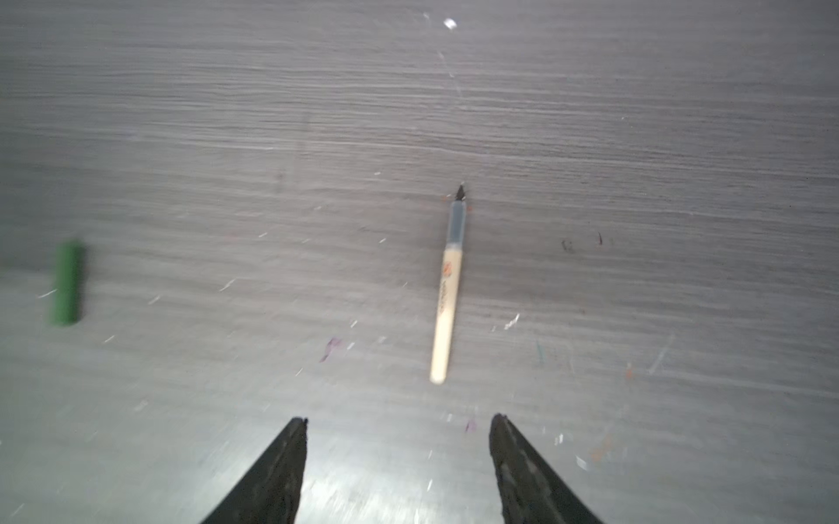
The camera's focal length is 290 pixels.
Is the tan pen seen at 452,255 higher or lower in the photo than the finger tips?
Higher.
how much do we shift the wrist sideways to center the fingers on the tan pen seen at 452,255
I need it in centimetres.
Right by 3.5 cm.
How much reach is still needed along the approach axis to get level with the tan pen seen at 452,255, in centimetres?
~11.1 cm.
